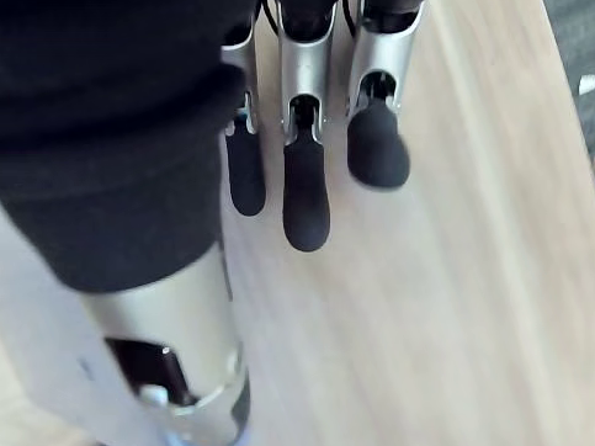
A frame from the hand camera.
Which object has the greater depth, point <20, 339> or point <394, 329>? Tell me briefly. Ranking point <20, 339> and point <394, 329> by depth, the farther comes out as point <20, 339>.
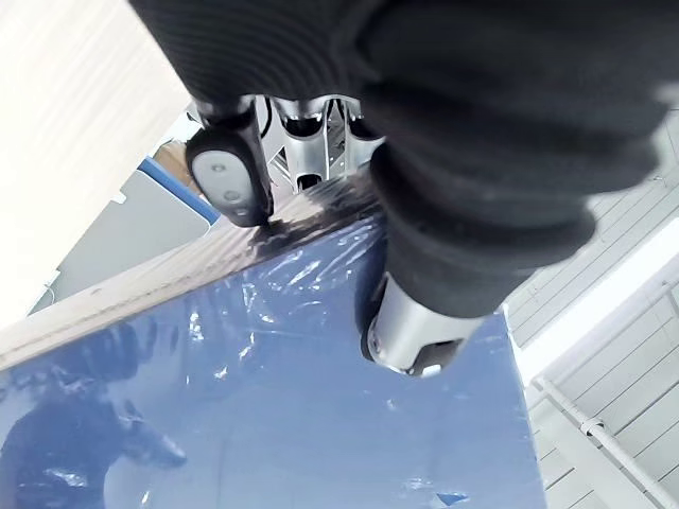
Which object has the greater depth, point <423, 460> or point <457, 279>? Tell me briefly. Ranking point <423, 460> and point <457, 279> by depth, the farther comes out as point <423, 460>.
